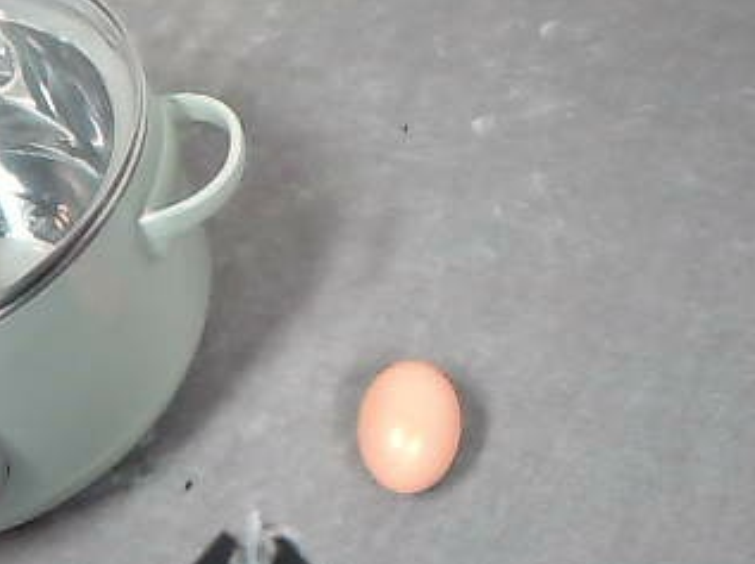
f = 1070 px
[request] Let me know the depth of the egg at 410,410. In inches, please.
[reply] 17 in.
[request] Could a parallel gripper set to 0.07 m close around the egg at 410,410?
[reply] Yes.
